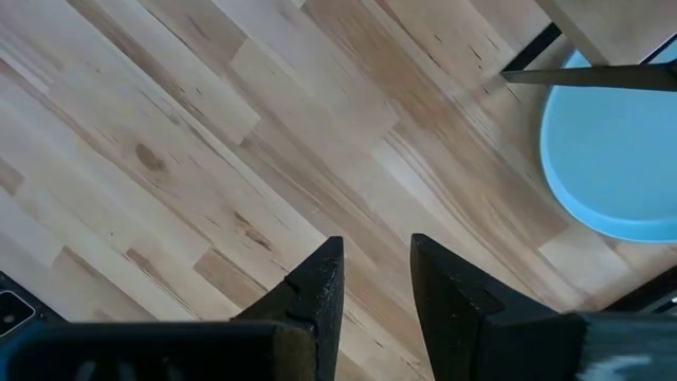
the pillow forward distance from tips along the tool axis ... No pillow in this image.
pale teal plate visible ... Y.
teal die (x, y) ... No teal die in this image.
